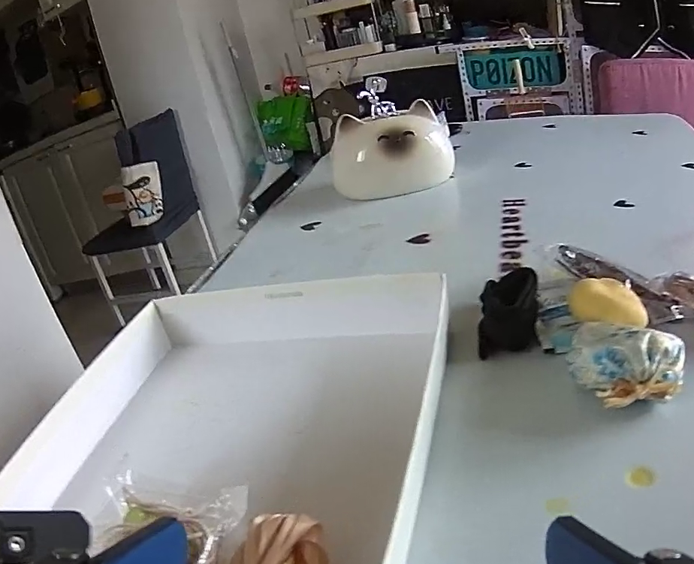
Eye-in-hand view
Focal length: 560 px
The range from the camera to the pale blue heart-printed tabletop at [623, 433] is 302 mm.
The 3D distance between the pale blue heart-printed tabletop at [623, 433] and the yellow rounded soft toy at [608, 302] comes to 98 mm.
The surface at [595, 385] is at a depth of 312 mm.
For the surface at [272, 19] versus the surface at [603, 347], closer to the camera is the surface at [603, 347].
